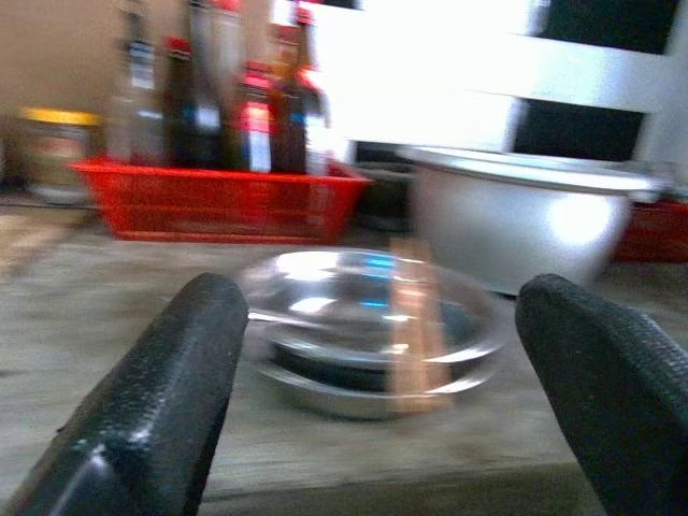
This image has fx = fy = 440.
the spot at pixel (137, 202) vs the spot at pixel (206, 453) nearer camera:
the spot at pixel (206, 453)
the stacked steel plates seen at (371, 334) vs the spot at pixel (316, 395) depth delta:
8 centimeters
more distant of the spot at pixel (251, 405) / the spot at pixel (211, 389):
the spot at pixel (251, 405)
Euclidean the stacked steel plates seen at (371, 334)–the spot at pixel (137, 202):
31 centimeters
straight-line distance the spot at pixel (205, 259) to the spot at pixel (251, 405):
25 centimeters
